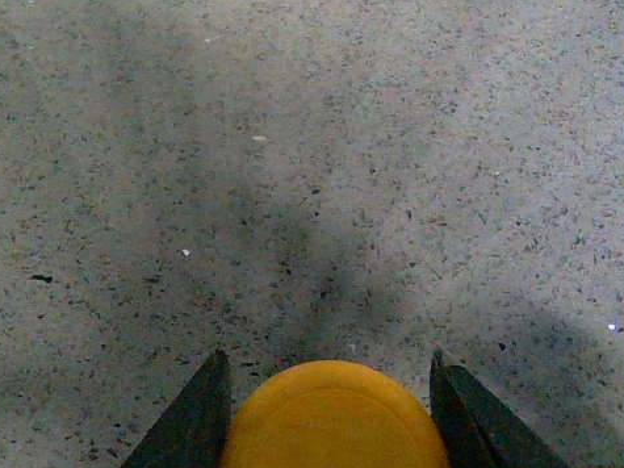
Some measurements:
1. how about the yellow button at pixel (335, 464), is it farther than 30 millimetres from the camera
Answer in JSON.
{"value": true}
2. how about point (606, 162), is it farther than 100 millimetres from the camera
Answer in JSON.
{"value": true}
3. how about point (470, 11), is it farther than 580 millimetres from the camera
Answer in JSON.
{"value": false}
4. how about point (431, 76), is it farther than 300 millimetres from the camera
Answer in JSON.
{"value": false}
5. how about the speckled grey table at pixel (252, 132), is it farther than 100 millimetres from the camera
Answer in JSON.
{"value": true}
6. how about point (247, 19), is it farther than 600 millimetres from the camera
Answer in JSON.
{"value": false}
